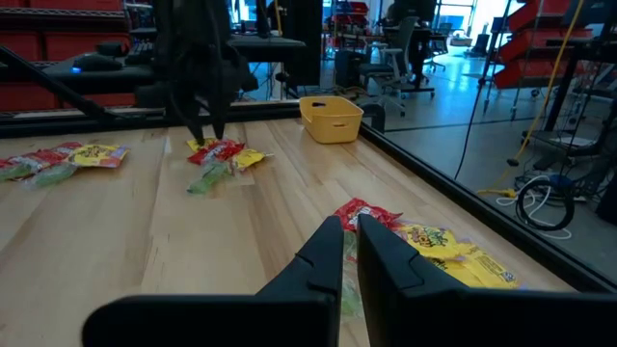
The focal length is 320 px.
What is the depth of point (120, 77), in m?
0.897
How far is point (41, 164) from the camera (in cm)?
46.9
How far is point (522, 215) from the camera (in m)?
1.878
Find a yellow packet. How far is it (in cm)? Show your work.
Pixel: (99, 155)
Opposite edges: (71, 154), (124, 156)
Size in the image = √((124 - 71)² + (156 - 154)²) = 53 px
True size ≈ 7.8 cm
Distance = focal length × true size / size in the image = 320 × 7.8 / 53 = 47.1 cm
